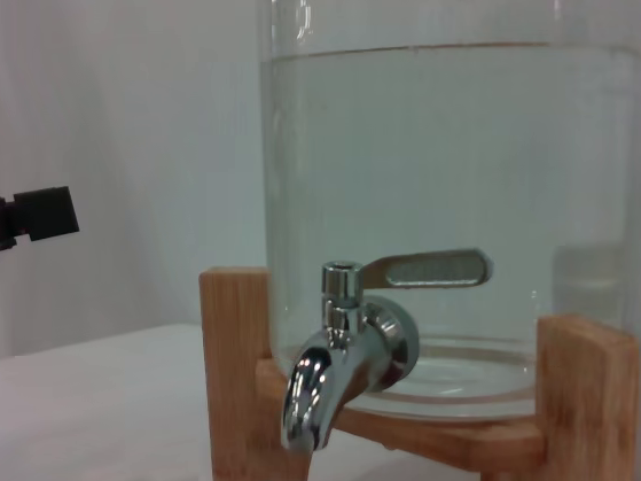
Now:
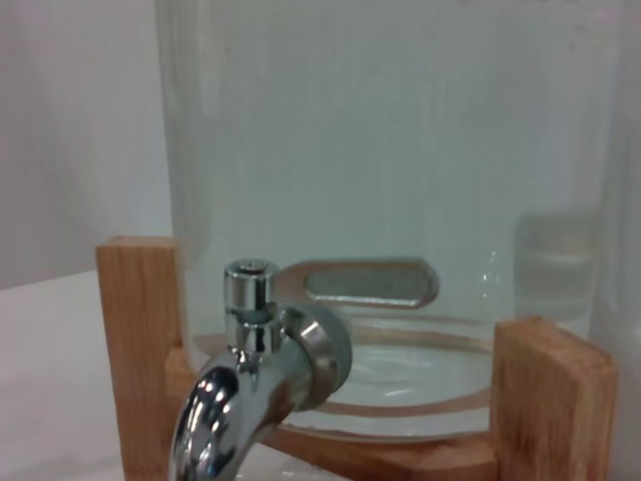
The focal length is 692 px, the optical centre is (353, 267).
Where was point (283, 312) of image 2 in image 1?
[365, 305]
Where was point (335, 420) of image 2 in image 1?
[404, 406]
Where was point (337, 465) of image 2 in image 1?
[407, 442]
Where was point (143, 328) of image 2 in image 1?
[236, 343]
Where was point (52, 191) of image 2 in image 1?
[124, 257]
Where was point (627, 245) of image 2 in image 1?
out of view
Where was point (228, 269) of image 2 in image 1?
[325, 265]
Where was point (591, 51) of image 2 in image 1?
[611, 106]
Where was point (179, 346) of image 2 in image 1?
[267, 357]
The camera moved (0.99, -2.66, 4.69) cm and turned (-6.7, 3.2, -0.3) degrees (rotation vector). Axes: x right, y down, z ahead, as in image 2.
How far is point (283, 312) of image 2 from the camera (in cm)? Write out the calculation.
In image 1: (365, 305)
Lens distortion: small
Corrected for the turn = (365, 305) rotated by (6.7, -3.2, 0.3) degrees = (326, 224)
Shift in y = 224 - 312 = -88 px
Pixels from centre = 224 - 267 = -43 px
Depth = (focal length · move down - pixels from centre · move ahead) / shift = (692 · (-2.66) - (-43) · 4.69) / (-88) = (-1840.72 - (-201.67)) / (-88) = -1639.05 / (-88) = 18.6 cm
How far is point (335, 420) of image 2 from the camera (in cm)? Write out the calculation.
In image 1: (404, 406)
Lens distortion: small
Corrected for the turn = (404, 406) rotated by (6.7, -3.2, 0.3) degrees = (364, 323)
Shift in y = 323 - 420 = -97 px
Pixels from centre = 323 - 267 = 56 px
Depth = (focal length · move down - pixels from centre · move ahead) / shift = (692 · (-2.66) - 56 · 4.69) / (-97) = (-1840.72 - 262.64) / (-97) = -2103.36 / (-97) = 21.7 cm
